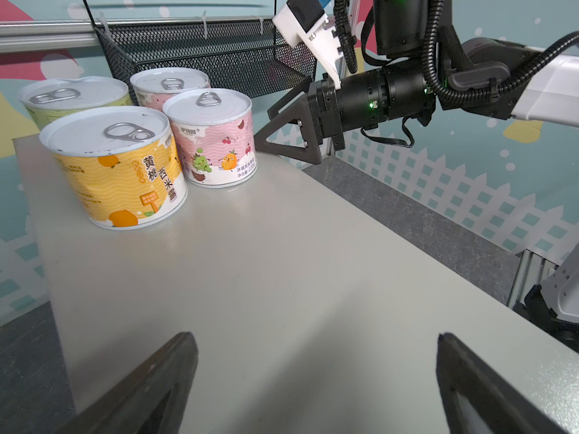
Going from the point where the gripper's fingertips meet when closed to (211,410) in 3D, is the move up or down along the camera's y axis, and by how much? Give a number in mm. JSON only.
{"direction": "down", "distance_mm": 36}

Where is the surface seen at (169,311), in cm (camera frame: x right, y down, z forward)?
(-7.0, 5.3, 15.5)

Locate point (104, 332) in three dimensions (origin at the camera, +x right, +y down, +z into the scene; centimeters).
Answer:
(-10.1, 5.9, 14.7)

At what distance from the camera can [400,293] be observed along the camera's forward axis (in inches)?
6.36

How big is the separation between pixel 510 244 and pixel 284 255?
0.82 metres

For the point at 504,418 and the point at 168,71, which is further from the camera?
the point at 168,71

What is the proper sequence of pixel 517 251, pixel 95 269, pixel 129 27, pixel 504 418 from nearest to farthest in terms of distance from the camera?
pixel 504 418
pixel 95 269
pixel 129 27
pixel 517 251

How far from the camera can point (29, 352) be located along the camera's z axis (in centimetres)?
48.3

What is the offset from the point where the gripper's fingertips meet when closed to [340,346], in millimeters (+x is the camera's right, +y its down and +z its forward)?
(20, 21, 43)

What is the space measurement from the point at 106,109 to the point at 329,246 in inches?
8.11

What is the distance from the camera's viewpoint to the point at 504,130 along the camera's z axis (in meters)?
0.56

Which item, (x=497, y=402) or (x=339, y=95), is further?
(x=339, y=95)

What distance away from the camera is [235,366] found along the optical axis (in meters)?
0.13

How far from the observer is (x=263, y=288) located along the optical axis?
0.542 ft

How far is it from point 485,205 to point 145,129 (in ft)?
2.78

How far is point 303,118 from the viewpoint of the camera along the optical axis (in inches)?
9.60

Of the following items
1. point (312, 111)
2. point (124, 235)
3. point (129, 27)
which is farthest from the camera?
point (129, 27)

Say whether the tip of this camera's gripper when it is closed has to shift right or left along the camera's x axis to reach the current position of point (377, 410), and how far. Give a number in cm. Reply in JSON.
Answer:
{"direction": "right", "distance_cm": 3.4}

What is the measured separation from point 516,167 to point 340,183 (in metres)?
0.50

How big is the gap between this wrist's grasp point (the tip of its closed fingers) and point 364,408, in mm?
53

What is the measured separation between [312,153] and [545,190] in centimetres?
68.8

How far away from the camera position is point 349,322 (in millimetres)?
148

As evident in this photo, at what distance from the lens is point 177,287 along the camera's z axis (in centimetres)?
16.6

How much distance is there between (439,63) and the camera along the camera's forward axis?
0.743ft

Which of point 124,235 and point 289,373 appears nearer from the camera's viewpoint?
point 289,373

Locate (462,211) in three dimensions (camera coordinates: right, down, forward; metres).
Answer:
(0.562, -0.017, 0.731)

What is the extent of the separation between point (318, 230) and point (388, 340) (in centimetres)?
9.2
